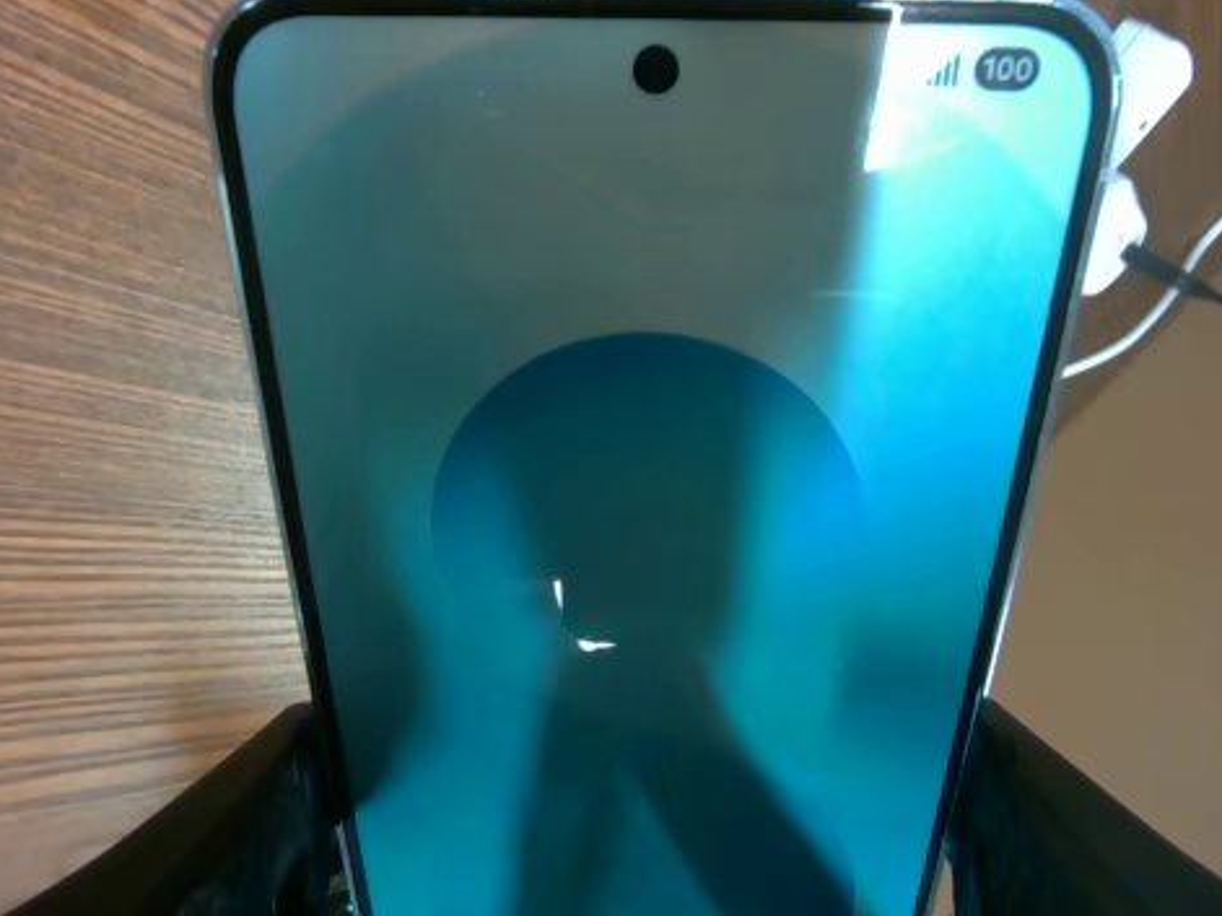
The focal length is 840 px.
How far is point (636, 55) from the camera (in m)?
0.063
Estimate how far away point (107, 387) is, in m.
0.199
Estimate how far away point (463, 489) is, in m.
0.077
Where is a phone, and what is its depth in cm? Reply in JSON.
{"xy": [660, 229], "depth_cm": 6.8}
